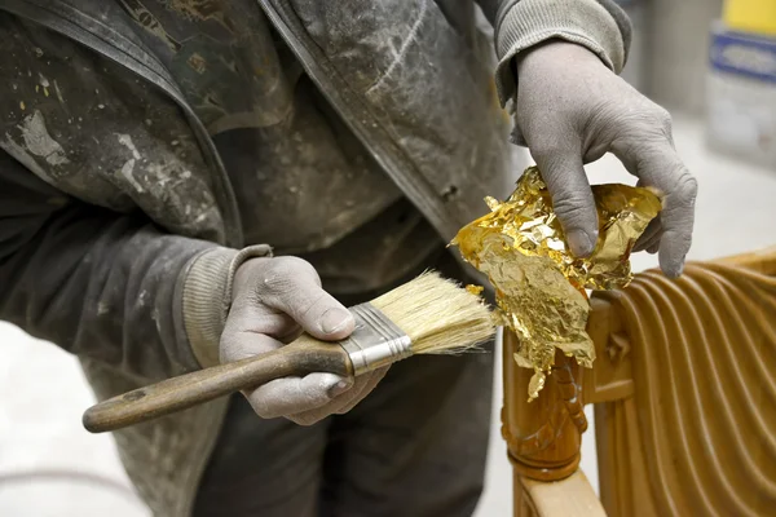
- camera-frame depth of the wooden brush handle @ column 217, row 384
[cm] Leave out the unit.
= 72.6
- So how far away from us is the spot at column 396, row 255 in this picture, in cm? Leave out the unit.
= 102.1
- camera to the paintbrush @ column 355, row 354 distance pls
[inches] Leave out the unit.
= 29.3
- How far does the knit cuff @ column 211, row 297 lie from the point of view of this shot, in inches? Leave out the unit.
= 33.1
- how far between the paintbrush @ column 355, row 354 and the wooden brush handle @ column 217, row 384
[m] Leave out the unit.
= 0.083
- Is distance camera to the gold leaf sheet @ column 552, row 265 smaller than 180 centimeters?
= Yes
